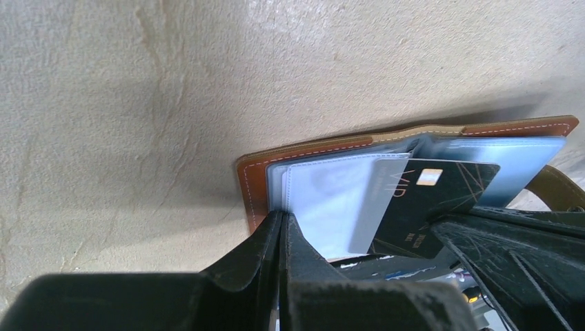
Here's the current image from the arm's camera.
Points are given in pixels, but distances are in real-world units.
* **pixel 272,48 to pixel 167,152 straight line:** 2 inches
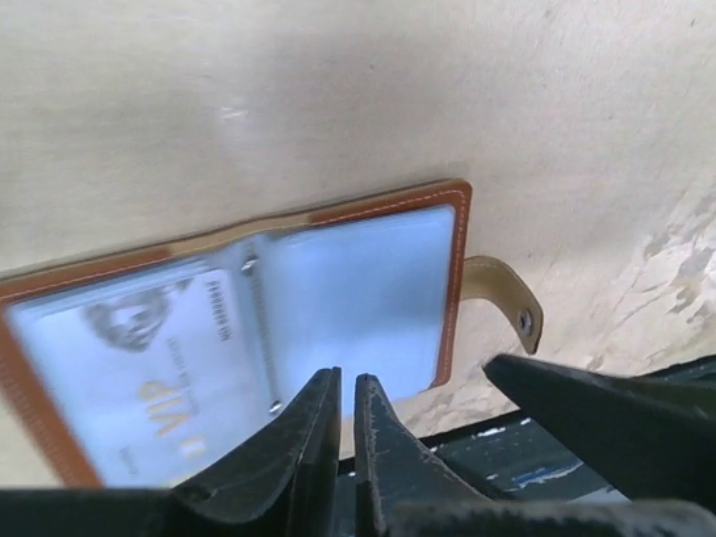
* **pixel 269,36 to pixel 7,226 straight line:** 3 inches
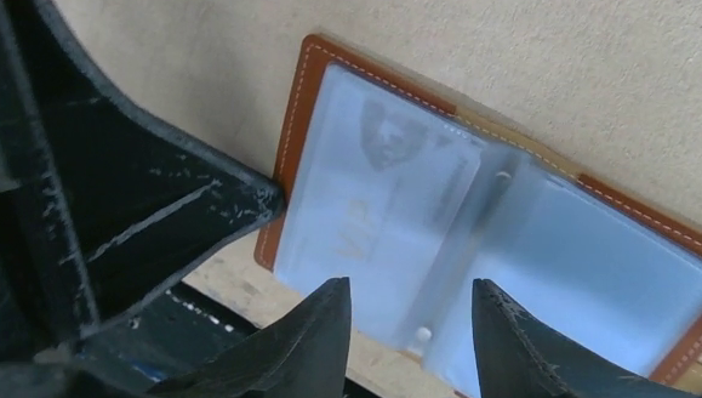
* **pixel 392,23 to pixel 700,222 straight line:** 4 inches
